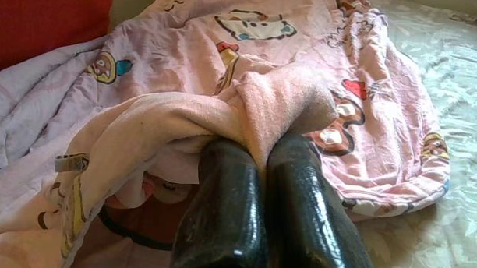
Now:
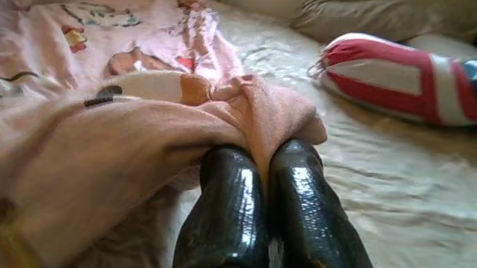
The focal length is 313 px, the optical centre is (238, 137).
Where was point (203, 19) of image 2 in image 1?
[372, 25]
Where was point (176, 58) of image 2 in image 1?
[343, 83]
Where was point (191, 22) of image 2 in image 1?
[355, 28]
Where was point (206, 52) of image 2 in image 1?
[383, 76]
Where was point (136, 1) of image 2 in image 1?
[289, 4]
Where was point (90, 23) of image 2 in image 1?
[243, 38]
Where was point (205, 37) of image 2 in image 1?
[379, 52]
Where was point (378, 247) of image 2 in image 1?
out of view
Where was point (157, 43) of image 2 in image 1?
[317, 60]
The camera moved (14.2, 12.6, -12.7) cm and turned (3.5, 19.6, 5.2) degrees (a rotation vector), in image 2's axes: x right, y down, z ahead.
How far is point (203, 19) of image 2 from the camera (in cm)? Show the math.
In image 1: (372, 25)
Lens distortion: small
With the camera's turn undone = (372, 25) rotated by (-3.5, -19.6, -5.2) degrees = (248, 48)
Disparity in x = 248 - 203 = 45 px
Pixels from centre = 248 - 238 = 10 px
Depth = (focal length * move right - pixels from centre * move ahead) / disparity = (313 * 14.2 - 10 * (-12.7)) / 45 = (4444.6 - (-127)) / 45 = 4571.6 / 45 = 101.6 cm
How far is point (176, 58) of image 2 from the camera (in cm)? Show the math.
In image 1: (343, 83)
Lens distortion: small
With the camera's turn undone = (343, 83) rotated by (-3.5, -19.6, -5.2) degrees = (228, 101)
Disparity in x = 228 - 176 = 52 px
Pixels from centre = 228 - 238 = -10 px
Depth = (focal length * move right - pixels from centre * move ahead) / disparity = (313 * 14.2 - (-10) * (-12.7)) / 52 = (4444.6 - 127) / 52 = 4317.6 / 52 = 83.0 cm
